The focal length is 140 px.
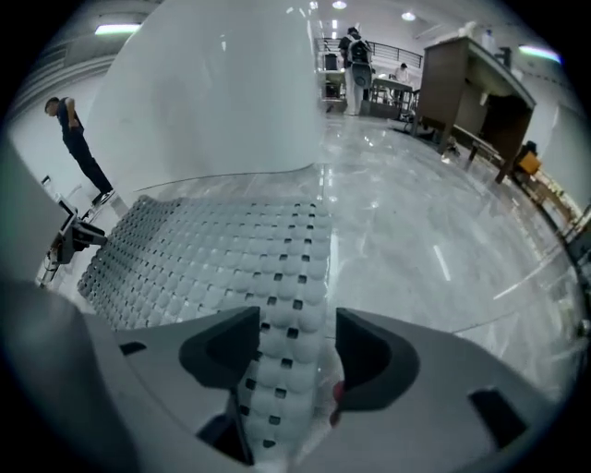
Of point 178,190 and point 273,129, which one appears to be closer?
point 273,129

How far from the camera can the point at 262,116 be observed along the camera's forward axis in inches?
9.26

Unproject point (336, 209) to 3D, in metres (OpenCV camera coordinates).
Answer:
(0.067, -0.045, 0.225)

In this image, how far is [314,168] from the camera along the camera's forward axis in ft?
1.086

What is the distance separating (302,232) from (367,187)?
0.602 feet

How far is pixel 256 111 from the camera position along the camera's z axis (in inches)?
8.94

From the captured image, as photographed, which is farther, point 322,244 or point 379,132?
point 379,132

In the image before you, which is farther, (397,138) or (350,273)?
(397,138)

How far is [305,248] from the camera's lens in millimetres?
176

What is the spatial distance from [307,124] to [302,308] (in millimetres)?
348

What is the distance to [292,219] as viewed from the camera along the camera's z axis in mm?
212

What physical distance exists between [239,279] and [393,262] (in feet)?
0.628

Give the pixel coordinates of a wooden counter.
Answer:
(470, 83)

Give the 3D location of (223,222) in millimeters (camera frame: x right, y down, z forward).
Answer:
(-124, -24, 220)

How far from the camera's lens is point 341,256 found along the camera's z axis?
6.62 inches

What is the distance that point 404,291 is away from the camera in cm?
13.1

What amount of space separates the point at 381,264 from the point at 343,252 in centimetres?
5.0

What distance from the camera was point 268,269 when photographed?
16.1 cm
